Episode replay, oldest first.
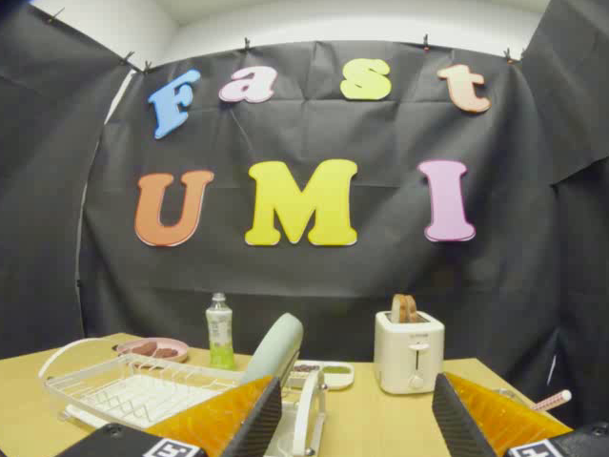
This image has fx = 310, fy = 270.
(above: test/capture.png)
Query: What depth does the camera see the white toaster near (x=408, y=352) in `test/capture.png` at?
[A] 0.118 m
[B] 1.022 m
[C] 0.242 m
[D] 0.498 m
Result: D
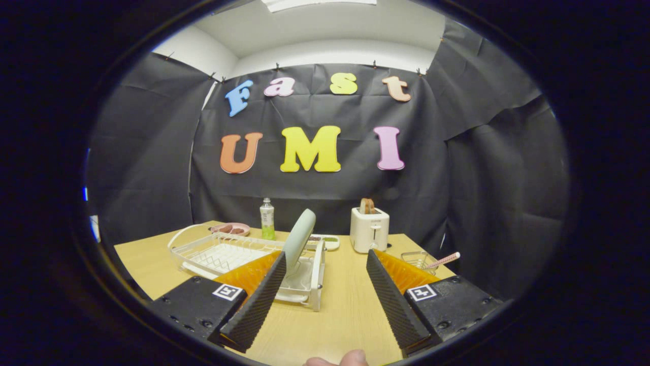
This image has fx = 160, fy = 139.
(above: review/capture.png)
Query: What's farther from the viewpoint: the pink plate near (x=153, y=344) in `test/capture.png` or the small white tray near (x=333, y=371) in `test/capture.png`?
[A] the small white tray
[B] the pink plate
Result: B
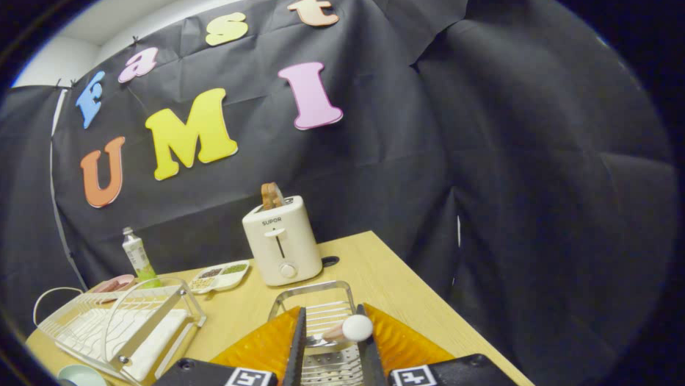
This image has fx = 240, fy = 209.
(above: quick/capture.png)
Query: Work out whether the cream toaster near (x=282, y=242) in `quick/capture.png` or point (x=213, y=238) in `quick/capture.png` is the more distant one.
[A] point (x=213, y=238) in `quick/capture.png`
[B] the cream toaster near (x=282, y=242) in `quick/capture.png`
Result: A
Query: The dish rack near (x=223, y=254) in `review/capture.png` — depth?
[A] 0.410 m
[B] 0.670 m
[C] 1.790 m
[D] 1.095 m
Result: A
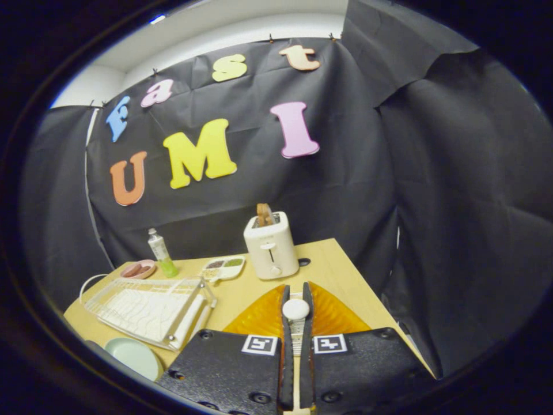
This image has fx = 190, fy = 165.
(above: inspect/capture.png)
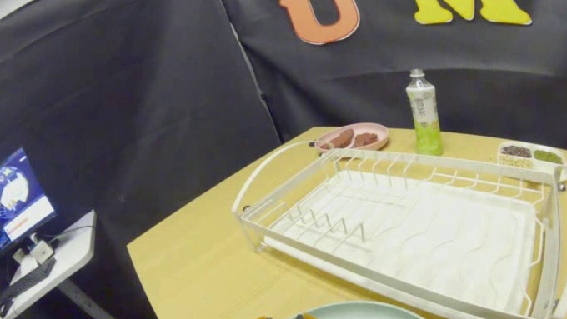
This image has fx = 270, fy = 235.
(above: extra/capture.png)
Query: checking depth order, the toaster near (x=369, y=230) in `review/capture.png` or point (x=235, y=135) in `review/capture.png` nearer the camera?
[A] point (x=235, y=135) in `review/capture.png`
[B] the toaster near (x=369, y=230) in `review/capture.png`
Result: B
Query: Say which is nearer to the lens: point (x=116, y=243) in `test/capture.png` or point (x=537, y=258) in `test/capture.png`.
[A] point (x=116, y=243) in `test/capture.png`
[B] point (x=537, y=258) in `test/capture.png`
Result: B
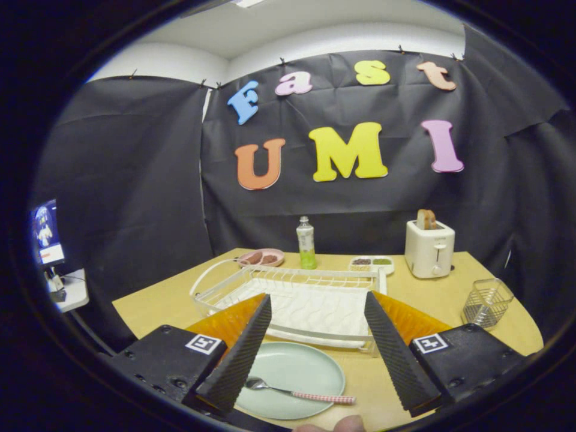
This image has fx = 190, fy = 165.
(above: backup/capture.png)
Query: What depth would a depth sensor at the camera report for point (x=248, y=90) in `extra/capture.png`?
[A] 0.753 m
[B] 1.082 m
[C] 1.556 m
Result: B
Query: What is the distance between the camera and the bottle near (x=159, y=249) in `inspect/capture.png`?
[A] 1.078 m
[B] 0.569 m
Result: B
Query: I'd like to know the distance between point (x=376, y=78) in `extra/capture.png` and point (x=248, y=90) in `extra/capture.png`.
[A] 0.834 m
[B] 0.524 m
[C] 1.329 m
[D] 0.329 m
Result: B
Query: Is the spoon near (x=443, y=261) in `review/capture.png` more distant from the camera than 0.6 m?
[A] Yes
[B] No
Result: B
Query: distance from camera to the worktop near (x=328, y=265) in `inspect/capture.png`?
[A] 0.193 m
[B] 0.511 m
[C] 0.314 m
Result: B
